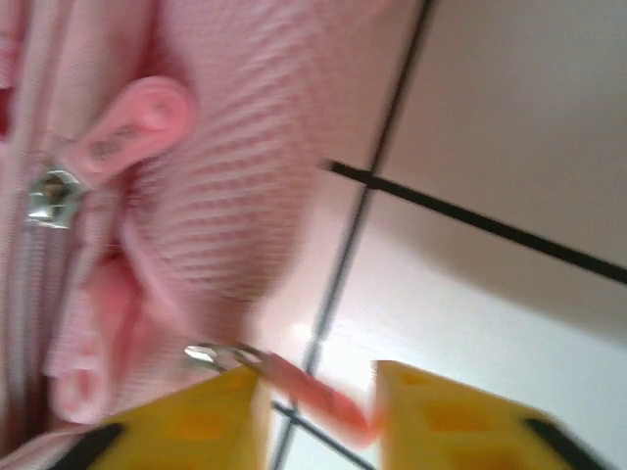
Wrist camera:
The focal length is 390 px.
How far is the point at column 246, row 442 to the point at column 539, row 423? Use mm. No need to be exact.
47
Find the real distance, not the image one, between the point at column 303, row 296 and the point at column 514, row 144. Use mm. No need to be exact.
82
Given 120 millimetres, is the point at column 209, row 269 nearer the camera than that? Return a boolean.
true
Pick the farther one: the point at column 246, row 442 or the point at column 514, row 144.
point at column 514, row 144
